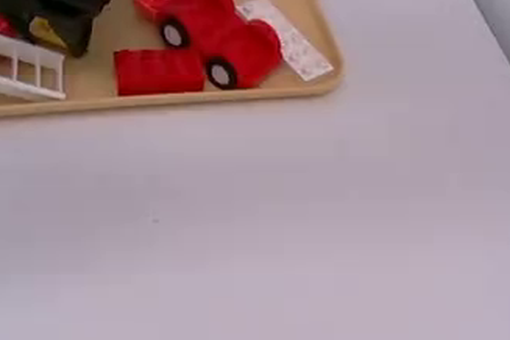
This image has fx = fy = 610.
**need width of the red block near x=145, y=72**
3.3 cm

**Depth estimate for the red block near x=145, y=72, please.**
44.5 cm

**What's the real length of the red block near x=145, y=72, longest dimension?**
6.3 cm

